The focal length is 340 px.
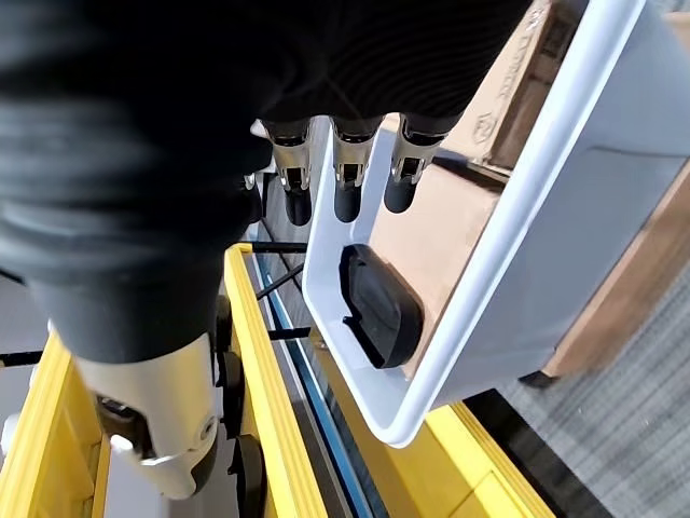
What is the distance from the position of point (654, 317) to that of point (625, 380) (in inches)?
4.33

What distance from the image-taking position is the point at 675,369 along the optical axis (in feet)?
1.55

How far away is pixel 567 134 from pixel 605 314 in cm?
32.1

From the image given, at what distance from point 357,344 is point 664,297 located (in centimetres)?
43.6

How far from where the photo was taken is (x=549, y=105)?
0.23 m

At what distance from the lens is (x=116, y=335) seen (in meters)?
0.06

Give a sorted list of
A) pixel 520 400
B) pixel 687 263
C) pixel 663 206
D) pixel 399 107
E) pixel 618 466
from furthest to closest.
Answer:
pixel 520 400 > pixel 618 466 > pixel 687 263 > pixel 663 206 > pixel 399 107

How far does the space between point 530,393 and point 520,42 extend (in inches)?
24.40

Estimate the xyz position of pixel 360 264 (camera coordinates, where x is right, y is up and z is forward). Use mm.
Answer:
(50, 17, 533)

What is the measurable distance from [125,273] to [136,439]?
4.2 cm

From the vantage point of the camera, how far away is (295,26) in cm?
5.1

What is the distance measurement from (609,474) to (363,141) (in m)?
0.73

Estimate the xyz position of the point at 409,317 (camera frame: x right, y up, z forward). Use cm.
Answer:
(10.2, -5.4, 43.2)

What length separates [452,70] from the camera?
7.7cm

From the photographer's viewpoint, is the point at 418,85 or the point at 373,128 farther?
the point at 373,128

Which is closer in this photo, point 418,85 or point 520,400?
point 418,85

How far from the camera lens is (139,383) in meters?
0.07

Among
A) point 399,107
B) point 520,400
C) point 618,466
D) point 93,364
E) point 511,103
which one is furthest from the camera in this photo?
point 520,400

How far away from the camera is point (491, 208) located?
1.131 ft

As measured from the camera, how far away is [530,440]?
2.188 ft

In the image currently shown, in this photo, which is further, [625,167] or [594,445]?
[594,445]

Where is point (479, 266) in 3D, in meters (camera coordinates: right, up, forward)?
(0.130, 0.008, 0.295)

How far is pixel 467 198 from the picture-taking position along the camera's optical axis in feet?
1.22
